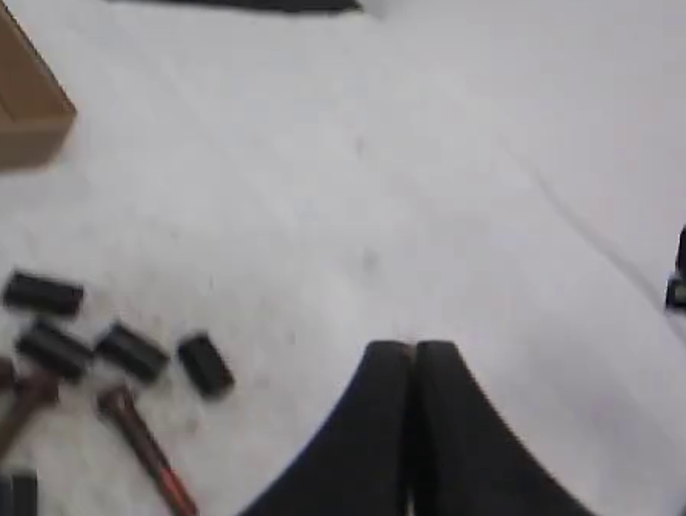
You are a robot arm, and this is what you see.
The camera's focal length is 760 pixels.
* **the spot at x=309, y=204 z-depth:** 56.3 centimetres
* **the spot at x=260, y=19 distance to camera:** 70.6 centimetres
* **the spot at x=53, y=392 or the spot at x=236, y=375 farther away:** The spot at x=236, y=375
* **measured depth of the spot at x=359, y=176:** 62.5 centimetres
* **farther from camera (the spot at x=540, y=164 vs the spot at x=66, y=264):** The spot at x=540, y=164
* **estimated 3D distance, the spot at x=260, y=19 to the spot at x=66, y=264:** 37.8 centimetres
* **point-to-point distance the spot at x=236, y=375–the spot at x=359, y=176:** 24.9 centimetres
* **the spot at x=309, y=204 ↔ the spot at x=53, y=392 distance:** 25.5 centimetres
